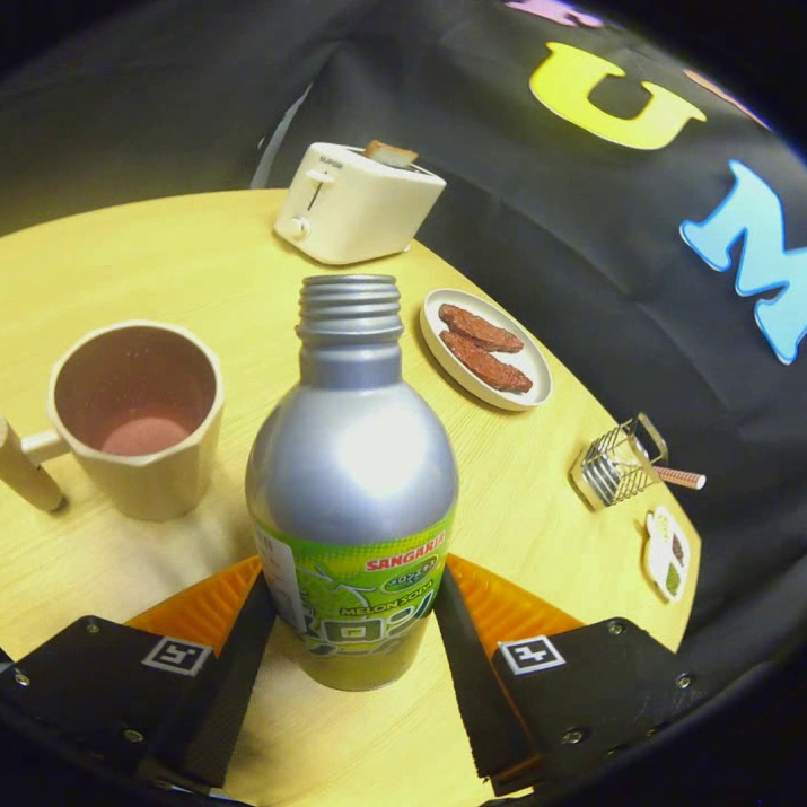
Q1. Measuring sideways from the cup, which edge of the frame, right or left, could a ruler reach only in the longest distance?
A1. right

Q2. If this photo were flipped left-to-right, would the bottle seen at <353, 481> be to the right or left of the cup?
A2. left

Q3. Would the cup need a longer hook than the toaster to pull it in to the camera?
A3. no

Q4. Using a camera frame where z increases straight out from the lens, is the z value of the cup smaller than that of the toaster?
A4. yes

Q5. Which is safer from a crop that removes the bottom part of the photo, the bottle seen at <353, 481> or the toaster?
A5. the toaster

